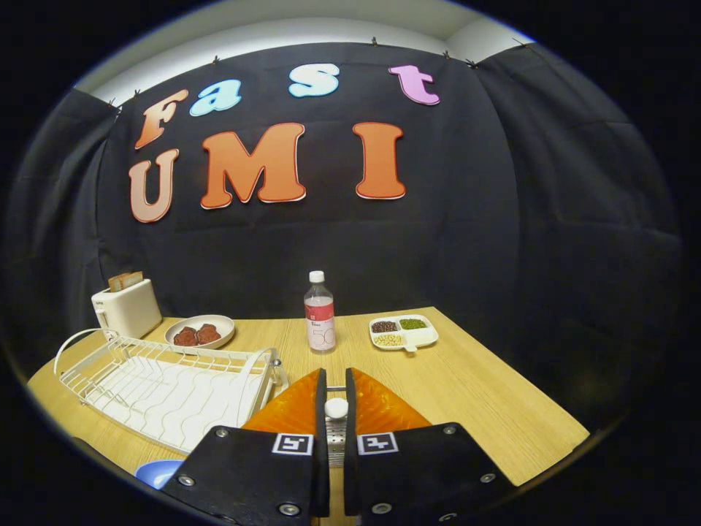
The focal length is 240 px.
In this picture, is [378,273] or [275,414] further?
[378,273]

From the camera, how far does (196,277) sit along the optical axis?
65.9 cm

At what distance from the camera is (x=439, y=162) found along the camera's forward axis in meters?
0.646

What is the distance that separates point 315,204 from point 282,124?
0.315m

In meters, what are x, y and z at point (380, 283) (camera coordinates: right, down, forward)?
(0.089, 0.071, 0.712)

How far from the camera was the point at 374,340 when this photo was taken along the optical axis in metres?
0.490

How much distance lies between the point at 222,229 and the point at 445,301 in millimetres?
752

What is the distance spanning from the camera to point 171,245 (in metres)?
0.630

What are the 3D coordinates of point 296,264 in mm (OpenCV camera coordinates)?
(-156, 5, 678)

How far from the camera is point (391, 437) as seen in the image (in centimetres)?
6.0

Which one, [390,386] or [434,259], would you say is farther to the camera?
[434,259]

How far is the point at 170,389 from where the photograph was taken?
26.1 centimetres

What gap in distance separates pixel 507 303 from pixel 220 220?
953 mm

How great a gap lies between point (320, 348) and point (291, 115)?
2.432 feet

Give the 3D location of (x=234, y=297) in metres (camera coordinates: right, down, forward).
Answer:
(-0.363, 0.123, 0.683)

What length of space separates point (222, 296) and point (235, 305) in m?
0.054

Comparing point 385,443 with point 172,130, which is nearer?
point 385,443

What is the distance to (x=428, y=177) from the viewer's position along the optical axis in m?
0.655

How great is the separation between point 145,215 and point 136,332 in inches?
18.94

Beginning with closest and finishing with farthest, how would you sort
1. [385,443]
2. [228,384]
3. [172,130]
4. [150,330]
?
[385,443] → [228,384] → [150,330] → [172,130]

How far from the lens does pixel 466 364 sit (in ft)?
1.264

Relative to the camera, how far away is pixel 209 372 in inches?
12.99

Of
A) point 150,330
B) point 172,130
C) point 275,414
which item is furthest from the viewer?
point 172,130
